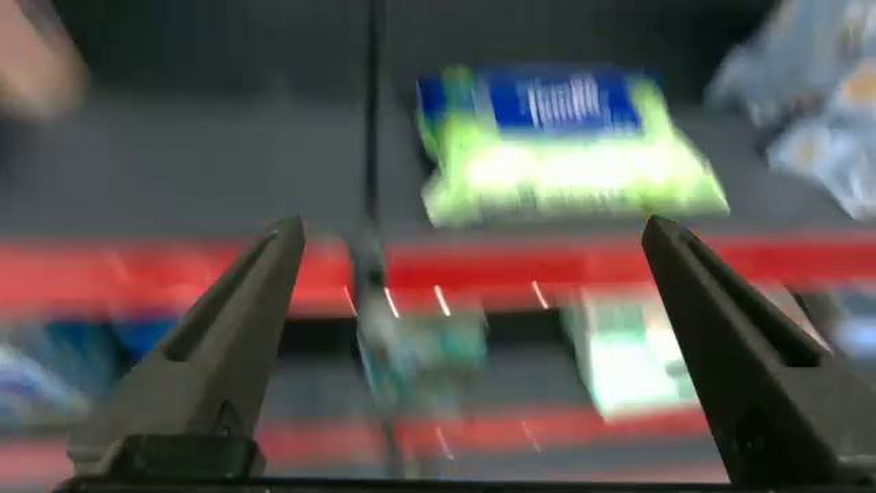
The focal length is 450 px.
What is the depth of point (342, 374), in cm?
63.8
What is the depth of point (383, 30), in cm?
42.5
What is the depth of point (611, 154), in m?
0.281
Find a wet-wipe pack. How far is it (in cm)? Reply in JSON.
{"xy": [555, 143], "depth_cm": 28.0}
